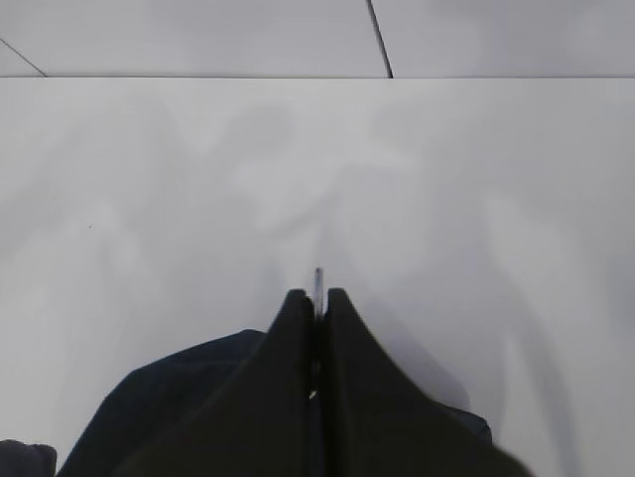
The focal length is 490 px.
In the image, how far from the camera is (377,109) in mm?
381

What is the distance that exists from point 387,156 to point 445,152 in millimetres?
42

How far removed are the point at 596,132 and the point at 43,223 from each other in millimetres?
469

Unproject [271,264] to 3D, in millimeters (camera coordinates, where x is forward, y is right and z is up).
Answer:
(361, -36, -33)

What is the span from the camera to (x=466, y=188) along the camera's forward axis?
329 mm

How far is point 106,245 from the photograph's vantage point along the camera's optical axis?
1.399ft

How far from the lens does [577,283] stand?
282 millimetres

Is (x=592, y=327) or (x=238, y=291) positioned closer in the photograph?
(x=592, y=327)

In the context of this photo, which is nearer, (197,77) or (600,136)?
(600,136)

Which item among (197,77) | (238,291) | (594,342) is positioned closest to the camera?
(594,342)

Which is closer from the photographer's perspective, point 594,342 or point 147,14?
point 594,342

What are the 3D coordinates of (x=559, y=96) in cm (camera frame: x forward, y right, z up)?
(33.2, 16.2, 8.3)

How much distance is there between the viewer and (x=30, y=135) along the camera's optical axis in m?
0.529

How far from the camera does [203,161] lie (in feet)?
1.399

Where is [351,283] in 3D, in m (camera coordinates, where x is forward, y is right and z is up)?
(0.332, 0.022, -0.043)

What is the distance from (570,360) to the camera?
0.880 ft

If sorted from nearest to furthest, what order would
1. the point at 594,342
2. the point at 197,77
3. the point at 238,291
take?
the point at 594,342 < the point at 238,291 < the point at 197,77

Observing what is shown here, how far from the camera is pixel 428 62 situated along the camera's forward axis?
35.5cm

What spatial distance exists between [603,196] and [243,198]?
253mm

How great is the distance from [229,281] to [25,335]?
0.196 m

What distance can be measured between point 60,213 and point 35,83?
198 millimetres

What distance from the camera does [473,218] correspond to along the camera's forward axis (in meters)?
0.319

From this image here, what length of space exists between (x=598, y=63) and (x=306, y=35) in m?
0.199
